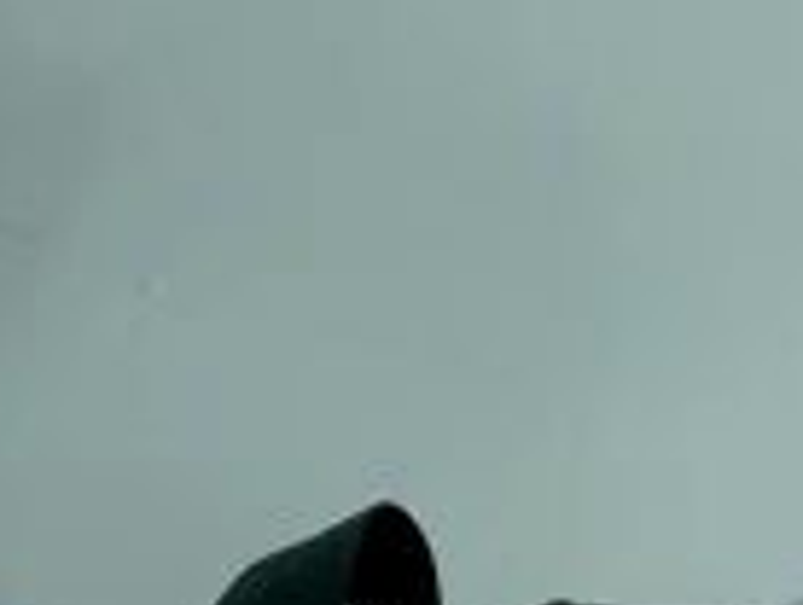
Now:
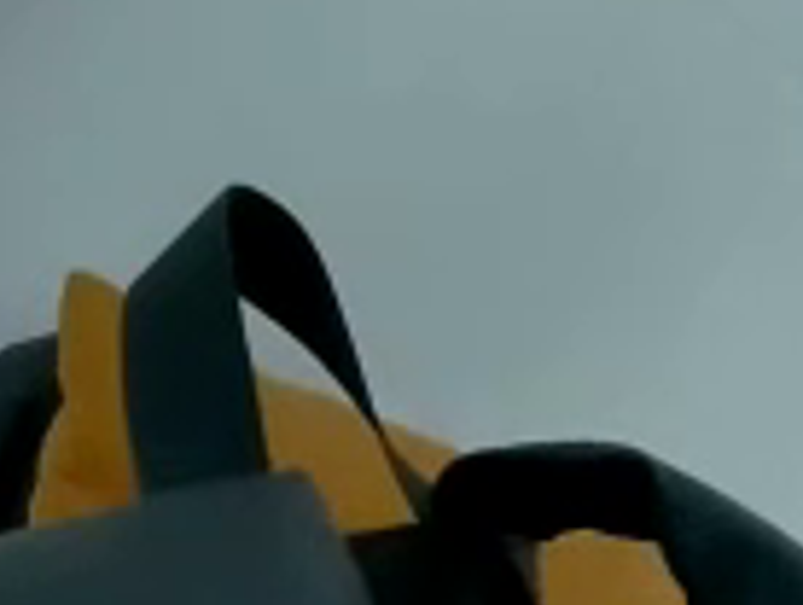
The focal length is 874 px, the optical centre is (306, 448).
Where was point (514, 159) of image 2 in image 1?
[121, 440]
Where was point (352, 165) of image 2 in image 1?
[4, 466]
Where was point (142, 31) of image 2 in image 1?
out of view
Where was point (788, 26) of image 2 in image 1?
[312, 295]
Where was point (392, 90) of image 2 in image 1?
[20, 409]
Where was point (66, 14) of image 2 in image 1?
out of view
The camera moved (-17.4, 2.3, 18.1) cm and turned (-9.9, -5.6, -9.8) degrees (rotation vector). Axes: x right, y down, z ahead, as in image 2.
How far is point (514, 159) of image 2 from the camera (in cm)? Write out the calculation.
In image 1: (121, 440)
Lens distortion: too large to triangulate
Estimated depth ≈ 45.5 cm
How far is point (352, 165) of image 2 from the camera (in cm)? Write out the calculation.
In image 1: (4, 466)
Lens distortion: too large to triangulate
Estimated depth ≈ 45.2 cm
